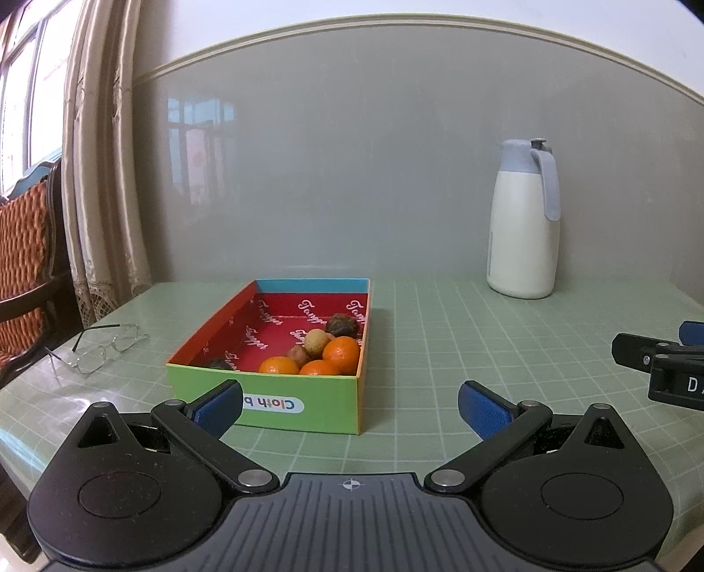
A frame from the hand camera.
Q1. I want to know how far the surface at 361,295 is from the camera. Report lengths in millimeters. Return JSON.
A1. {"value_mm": 461}

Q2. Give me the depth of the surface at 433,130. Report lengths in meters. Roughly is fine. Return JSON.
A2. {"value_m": 0.56}

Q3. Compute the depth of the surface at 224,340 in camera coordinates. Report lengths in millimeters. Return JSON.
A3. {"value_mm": 368}

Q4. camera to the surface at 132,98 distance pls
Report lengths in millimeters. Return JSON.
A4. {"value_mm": 592}

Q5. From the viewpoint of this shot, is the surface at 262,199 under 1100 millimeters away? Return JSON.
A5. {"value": true}

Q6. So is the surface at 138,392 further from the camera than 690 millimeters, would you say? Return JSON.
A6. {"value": false}

